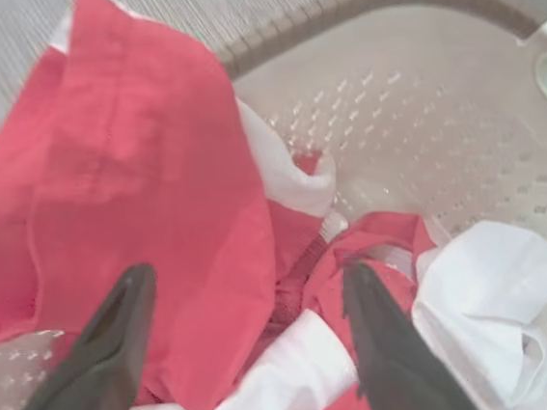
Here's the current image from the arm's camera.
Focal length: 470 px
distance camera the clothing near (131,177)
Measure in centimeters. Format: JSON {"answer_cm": 17.5}
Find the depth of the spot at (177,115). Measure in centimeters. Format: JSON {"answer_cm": 17.8}
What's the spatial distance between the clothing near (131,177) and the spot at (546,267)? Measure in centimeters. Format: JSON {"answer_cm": 19.6}
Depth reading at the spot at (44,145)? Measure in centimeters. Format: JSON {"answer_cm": 15.9}
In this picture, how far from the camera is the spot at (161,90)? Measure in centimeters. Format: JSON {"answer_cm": 17.2}
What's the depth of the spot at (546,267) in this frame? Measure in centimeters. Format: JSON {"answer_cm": 22.6}
